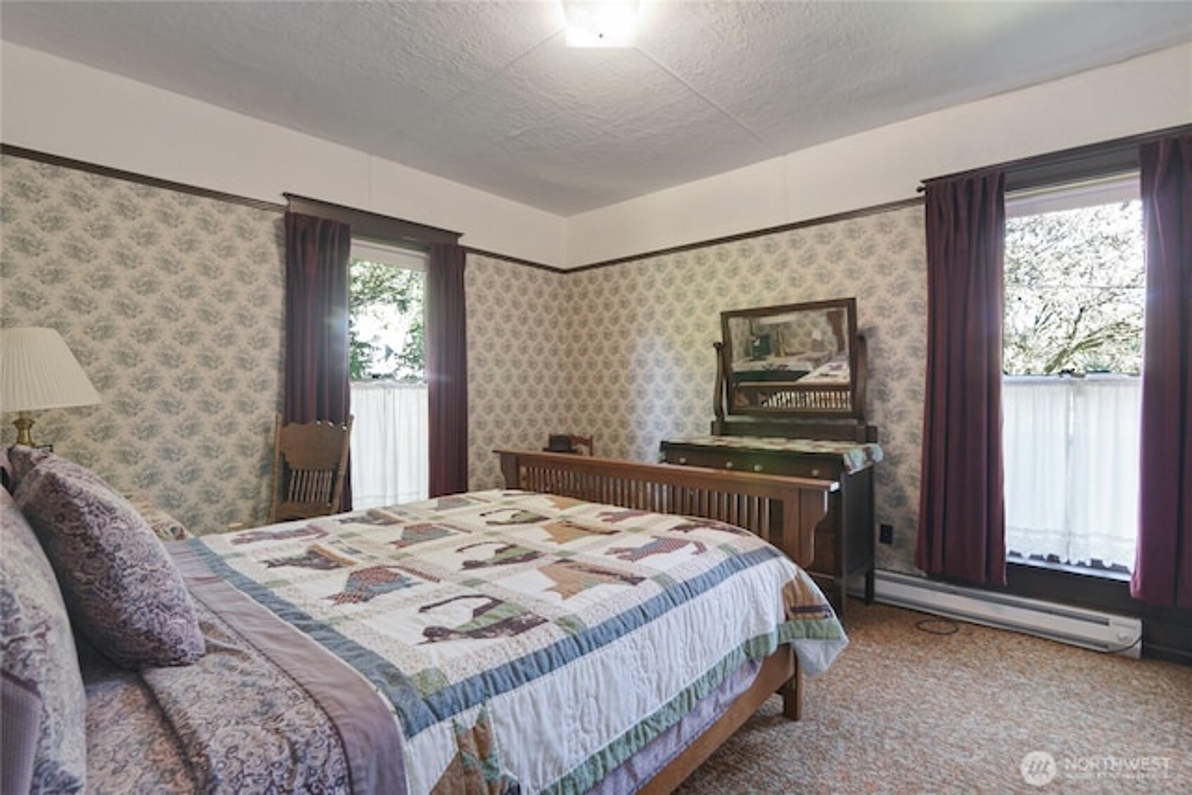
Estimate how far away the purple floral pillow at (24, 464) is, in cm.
120.7
